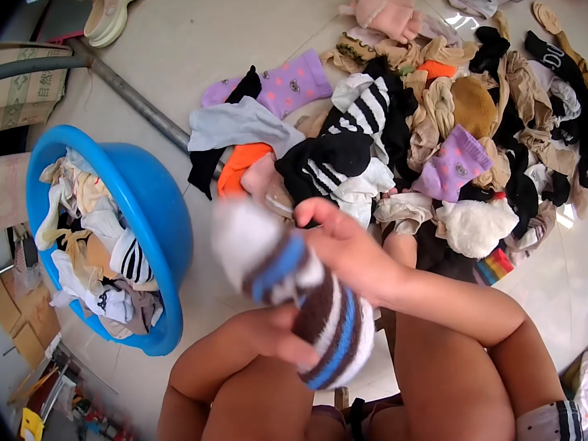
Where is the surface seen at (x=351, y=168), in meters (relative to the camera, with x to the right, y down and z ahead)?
(0.079, -0.073, 0.338)

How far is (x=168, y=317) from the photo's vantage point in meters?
0.350

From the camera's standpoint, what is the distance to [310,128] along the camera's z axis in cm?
37.4

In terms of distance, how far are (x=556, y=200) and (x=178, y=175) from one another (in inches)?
34.28

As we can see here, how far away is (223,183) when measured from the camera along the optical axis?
0.434m

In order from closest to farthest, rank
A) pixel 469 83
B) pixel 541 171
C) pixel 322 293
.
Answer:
pixel 322 293 < pixel 469 83 < pixel 541 171

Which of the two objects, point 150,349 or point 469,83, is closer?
point 469,83

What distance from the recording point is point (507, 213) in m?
0.307

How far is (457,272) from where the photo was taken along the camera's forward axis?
0.429 meters

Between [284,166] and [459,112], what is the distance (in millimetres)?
296

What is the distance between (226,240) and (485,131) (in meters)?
0.404

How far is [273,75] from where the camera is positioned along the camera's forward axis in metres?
0.373

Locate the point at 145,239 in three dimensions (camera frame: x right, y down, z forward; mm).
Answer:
(-201, 24, 293)

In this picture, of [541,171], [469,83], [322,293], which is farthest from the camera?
[541,171]

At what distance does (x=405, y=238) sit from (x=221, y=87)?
42.9 centimetres

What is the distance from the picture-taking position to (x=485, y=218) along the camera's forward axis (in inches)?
12.61

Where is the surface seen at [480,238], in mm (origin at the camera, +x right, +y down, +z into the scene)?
(304, 29, 328)

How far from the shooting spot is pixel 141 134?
1.374 ft

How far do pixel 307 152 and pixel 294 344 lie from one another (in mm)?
226

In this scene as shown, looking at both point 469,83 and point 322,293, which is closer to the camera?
point 322,293

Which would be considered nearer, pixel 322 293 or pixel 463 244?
pixel 322 293

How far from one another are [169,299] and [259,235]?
0.269m

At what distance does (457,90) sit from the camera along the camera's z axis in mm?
313
